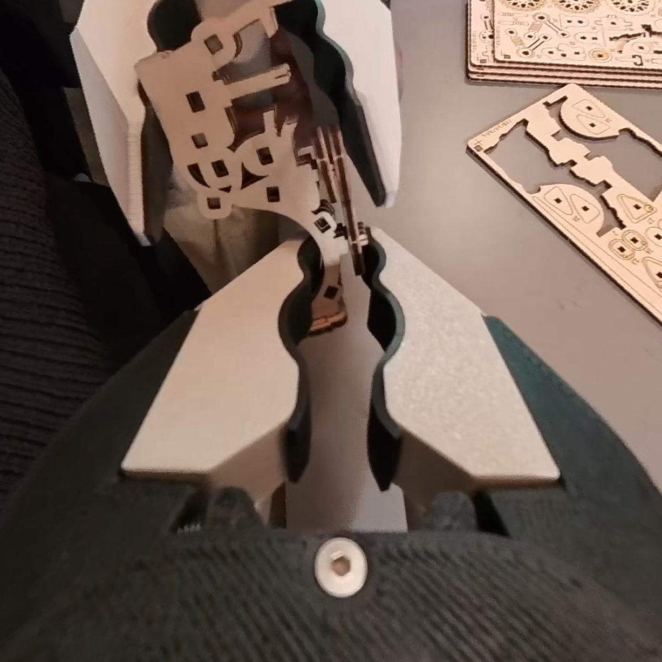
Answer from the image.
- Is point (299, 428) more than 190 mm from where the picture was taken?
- Nope.
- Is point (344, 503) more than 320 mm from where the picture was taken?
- Nope.
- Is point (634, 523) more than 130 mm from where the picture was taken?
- Nope.
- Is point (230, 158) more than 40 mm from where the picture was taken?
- Yep.
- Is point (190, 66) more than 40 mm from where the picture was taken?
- Yep.
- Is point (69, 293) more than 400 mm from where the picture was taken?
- Nope.
